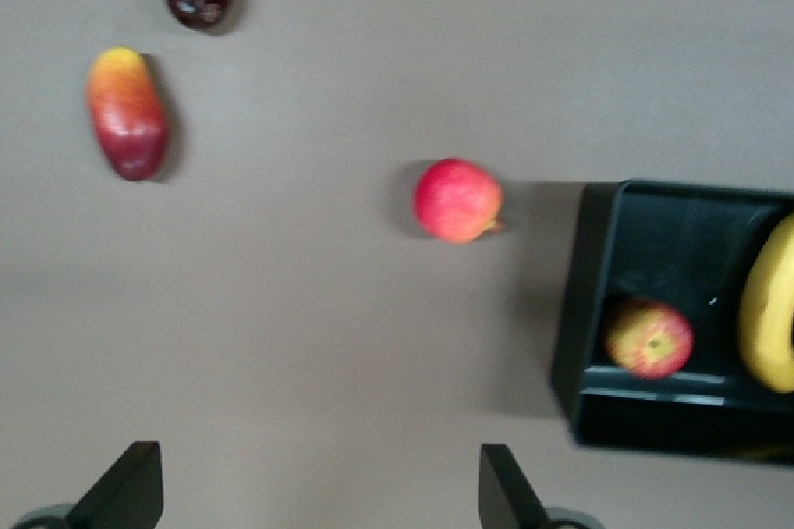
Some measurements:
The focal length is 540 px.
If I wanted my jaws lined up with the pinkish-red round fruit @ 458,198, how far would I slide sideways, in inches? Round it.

Roughly 4 inches right.

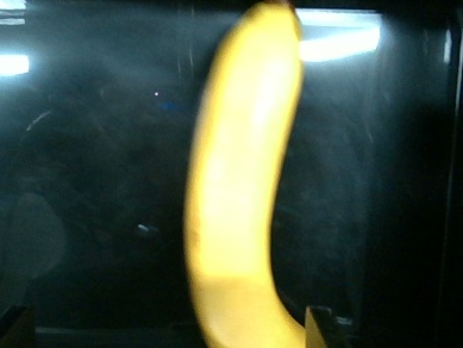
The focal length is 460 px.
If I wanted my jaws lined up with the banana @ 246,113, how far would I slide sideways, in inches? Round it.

Roughly 1 inch right.

